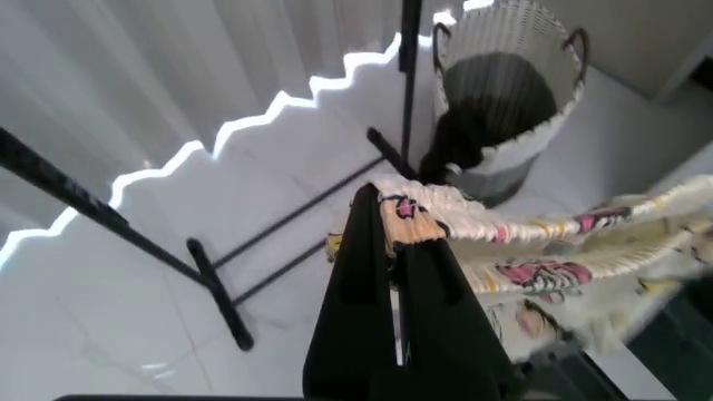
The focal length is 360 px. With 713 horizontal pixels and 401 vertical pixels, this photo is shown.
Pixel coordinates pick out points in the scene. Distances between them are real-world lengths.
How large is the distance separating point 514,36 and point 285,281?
99.1cm

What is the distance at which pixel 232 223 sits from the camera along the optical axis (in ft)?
3.945

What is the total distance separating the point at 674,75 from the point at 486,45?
2.460 ft

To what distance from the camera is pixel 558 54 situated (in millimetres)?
896

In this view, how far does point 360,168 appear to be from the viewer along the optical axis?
1.278 metres

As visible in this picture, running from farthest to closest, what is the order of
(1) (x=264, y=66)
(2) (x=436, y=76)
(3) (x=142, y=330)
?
1. (1) (x=264, y=66)
2. (3) (x=142, y=330)
3. (2) (x=436, y=76)

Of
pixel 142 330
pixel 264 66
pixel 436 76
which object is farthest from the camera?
pixel 264 66

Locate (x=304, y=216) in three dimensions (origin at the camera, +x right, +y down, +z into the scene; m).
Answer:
(-0.162, 0.050, 1.200)

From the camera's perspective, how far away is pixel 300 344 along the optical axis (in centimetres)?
100.1

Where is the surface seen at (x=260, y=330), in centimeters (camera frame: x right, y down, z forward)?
(-26.6, 36.7, 102.8)

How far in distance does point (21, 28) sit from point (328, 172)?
0.867 meters

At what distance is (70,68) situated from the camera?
944 millimetres

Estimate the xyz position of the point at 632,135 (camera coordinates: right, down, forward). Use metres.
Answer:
(0.999, -0.238, 1.282)

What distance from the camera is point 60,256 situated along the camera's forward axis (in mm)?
1161

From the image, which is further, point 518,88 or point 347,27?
point 347,27

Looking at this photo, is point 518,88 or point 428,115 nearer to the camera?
point 518,88

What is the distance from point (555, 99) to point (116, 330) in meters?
1.384

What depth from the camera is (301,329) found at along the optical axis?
1.023 meters

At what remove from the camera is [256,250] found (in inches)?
45.33

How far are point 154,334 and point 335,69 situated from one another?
1.127m

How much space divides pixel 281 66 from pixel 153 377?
107.3 cm

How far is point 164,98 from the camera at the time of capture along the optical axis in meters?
1.156
